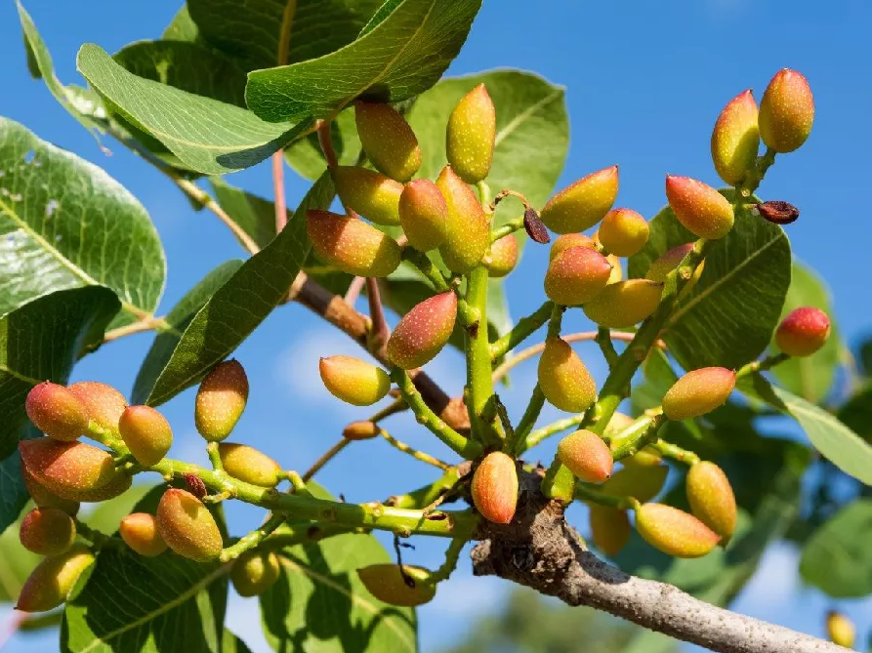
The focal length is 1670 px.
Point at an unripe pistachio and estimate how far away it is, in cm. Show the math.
Position in the image: (73, 469)
Opposite edges: (18, 447), (128, 488)
Apparent size = sqrt((128 - 18)**2 + (488 - 447)**2) = 117 px
True size ~ 2.1 cm
Depth = focal length * true size / apparent size = 1670 * 2.1 / 117 = 30.0 cm
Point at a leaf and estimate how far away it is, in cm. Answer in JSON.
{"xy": [27, 218], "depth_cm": 37.0}
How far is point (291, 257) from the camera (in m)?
0.317
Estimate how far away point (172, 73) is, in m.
0.371
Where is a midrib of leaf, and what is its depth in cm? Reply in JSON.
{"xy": [39, 238], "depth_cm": 37.1}
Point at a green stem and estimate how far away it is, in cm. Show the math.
Position in the image: (434, 418)
Opposite edges: (391, 372), (473, 458)
Apparent size = sqrt((473 - 391)**2 + (458 - 372)**2) = 119 px
True size ~ 2.3 cm
Depth = focal length * true size / apparent size = 1670 * 2.3 / 119 = 32.3 cm
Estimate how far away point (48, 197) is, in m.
0.369
